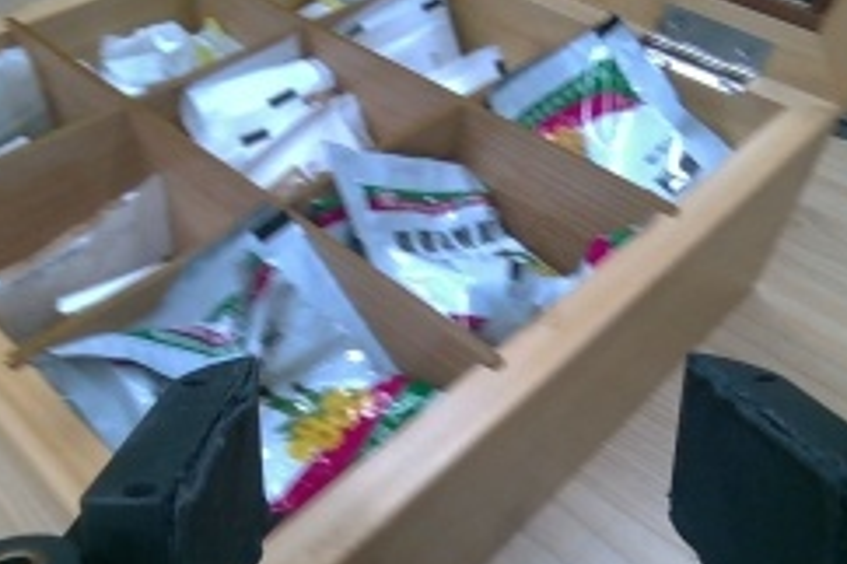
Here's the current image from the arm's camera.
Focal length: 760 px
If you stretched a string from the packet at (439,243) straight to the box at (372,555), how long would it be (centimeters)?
9.6 centimeters

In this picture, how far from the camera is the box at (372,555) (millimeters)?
140 millimeters

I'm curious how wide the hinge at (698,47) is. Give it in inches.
0.8 inches

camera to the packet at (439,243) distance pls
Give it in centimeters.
20.8 centimeters

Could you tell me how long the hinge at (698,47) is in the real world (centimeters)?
3.5 centimeters

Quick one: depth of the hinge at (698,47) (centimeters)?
24.6 centimeters

